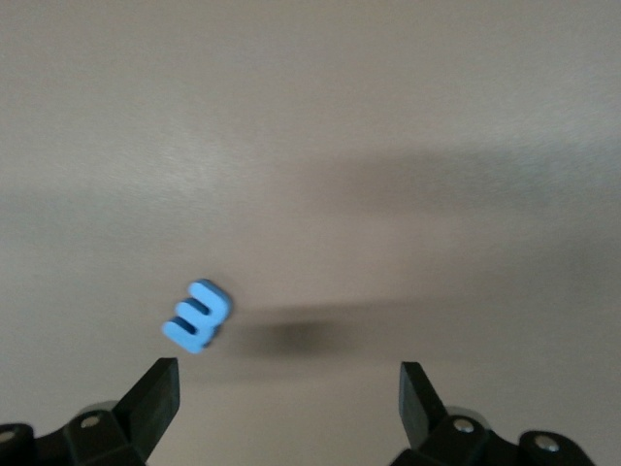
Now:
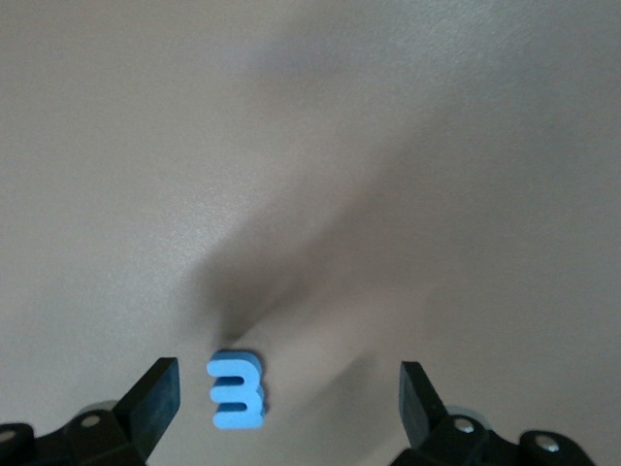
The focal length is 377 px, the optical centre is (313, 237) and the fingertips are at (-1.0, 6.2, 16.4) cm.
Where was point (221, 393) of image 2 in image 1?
[185, 310]
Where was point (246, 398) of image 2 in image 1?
[202, 327]
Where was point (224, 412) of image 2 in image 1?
[177, 325]
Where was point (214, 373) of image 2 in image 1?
[192, 293]
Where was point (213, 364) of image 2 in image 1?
[196, 286]
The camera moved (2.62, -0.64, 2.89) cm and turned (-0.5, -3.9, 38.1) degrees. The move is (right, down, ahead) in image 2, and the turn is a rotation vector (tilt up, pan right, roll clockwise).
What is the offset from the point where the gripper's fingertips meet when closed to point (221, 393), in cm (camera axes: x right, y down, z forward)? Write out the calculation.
In image 1: (185, 310)
Lens distortion: small
With the camera's turn undone = (185, 310) rotated by (0.5, 3.9, -38.1) degrees = (281, 360)
Shift in x = 281 − 221 = 60 px
Pixels from centre = 281 − 313 = -32 px
Depth = (focal length × move right − pixels from centre × move ahead) ÷ shift = (377 × 2.62 − (-32) × 2.89) ÷ 60 = (987.74 − (-92.48)) ÷ 60 = 1080.22 ÷ 60 = 18.0 cm
Right of the camera = (x − centre x) × depth ÷ focal length = (221 − 313) × 18.0 ÷ 377 = -4.4 cm
Down from the camera = (y − centre y) × depth ÷ focal length = (393 − 237) × 18.0 ÷ 377 = 7.4 cm
Offset = (right, down, depth) − fingertips = (-4.4, 7.4, 18.0) − (-1.0, 6.2, 16.4) = (-3.4, 1.2, 1.6) cm
Would closing now pinch that exact spot? maybe
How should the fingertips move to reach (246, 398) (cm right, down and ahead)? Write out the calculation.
In image 1: (202, 327)
Lens distortion: small
With the camera's turn undone = (202, 327) rotated by (0.5, 3.9, -38.1) degrees = (304, 363)
Shift in x = 304 − 246 = 58 px
Pixels from centre = 304 − 313 = -9 px
Depth = (focal length × move right − pixels from centre × move ahead) ÷ shift = (377 × 2.62 − (-9) × 2.89) ÷ 58 = (987.74 − (-26.01)) ÷ 58 = 1013.75 ÷ 58 = 17.5 cm
Right of the camera = (x − centre x) × depth ÷ focal length = (246 − 313) × 17.5 ÷ 377 = -3.1 cm
Down from the camera = (y − centre y) × depth ÷ focal length = (398 − 237) × 17.5 ÷ 377 = 7.5 cm
Offset = (right, down, depth) − fingertips = (-3.1, 7.5, 17.5) − (-1.0, 6.2, 16.4) = (-2.1, 1.3, 1.1) cm
Would closing now pinch that exact spot? maybe
